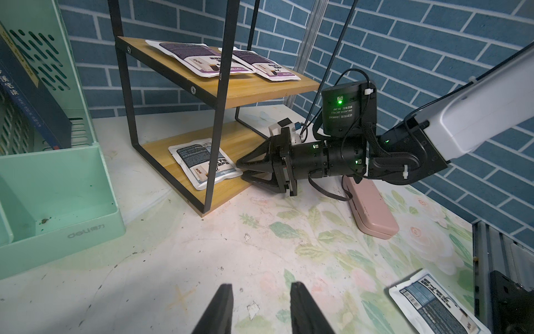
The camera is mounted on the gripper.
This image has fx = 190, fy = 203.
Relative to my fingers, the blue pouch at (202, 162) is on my left.
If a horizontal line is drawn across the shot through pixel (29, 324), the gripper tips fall above it.
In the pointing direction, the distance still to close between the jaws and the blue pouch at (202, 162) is 25.9 cm.
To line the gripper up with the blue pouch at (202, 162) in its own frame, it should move 10.8 cm to the left and 4.3 cm down.
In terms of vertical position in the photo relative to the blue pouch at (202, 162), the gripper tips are further down.
